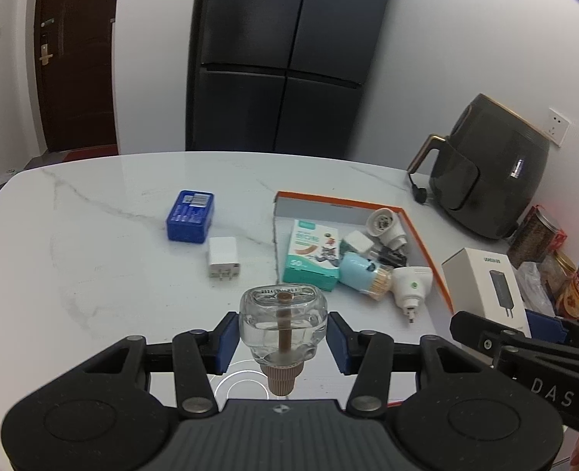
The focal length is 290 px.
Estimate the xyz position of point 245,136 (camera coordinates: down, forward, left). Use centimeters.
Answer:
(-49.4, 136.2, 21.8)

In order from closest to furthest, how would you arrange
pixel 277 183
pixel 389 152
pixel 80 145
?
1. pixel 277 183
2. pixel 389 152
3. pixel 80 145

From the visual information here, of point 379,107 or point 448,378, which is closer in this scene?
point 448,378

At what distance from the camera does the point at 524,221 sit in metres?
0.54

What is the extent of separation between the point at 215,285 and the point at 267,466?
324 mm

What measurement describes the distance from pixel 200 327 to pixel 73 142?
2.45 m

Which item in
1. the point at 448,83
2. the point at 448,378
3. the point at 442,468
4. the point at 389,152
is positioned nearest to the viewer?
the point at 442,468

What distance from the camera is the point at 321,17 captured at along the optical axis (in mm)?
1028

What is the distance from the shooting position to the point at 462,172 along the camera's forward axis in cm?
52.4

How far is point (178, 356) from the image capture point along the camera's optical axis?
81 millimetres

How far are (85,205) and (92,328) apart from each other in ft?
0.86

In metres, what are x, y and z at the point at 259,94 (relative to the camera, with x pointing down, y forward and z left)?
(-0.665, 1.230, 0.138)

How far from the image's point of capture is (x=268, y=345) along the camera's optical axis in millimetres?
123

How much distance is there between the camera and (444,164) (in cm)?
58.0

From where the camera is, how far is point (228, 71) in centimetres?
113.3

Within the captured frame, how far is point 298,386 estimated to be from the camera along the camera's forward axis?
0.27m

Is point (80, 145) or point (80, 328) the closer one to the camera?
point (80, 328)

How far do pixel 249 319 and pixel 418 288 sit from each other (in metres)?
0.29

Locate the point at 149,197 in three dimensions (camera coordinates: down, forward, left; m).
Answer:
(-0.071, 0.462, 0.246)

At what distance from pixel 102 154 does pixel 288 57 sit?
1.63 metres

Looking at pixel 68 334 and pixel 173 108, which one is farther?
pixel 173 108

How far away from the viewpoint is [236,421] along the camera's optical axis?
0.05 metres

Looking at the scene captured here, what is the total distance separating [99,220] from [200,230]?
7.47 inches
